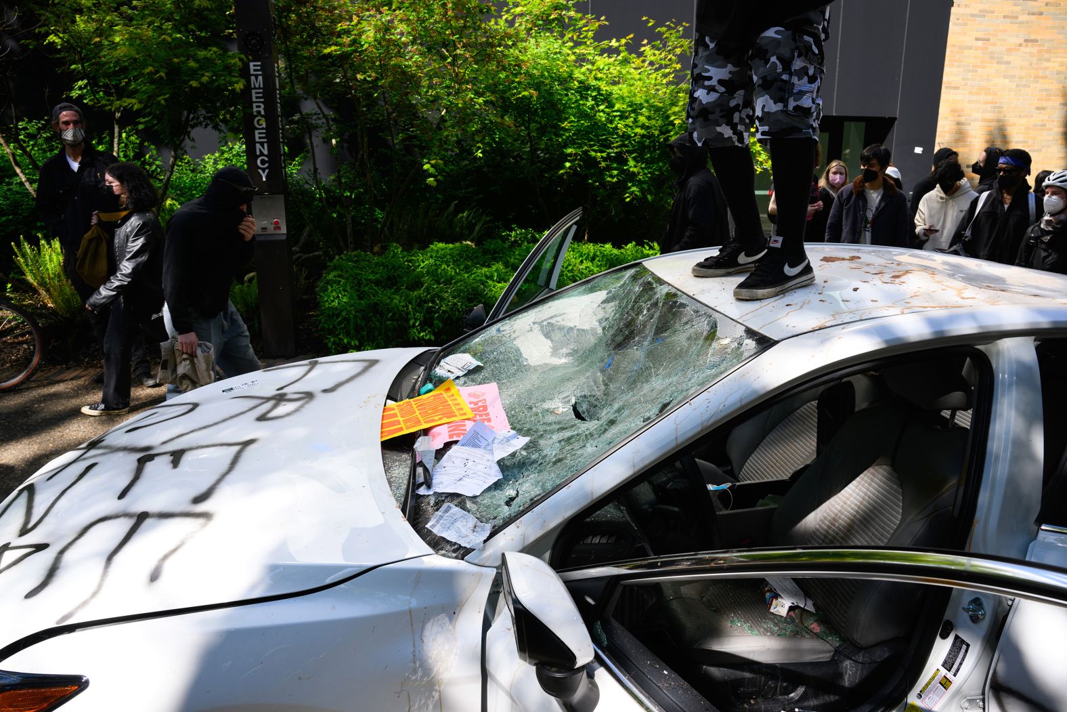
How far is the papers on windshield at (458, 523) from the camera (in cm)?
185.3
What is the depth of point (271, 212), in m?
6.375
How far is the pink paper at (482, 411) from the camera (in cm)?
230.7
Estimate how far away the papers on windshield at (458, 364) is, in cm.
274.6
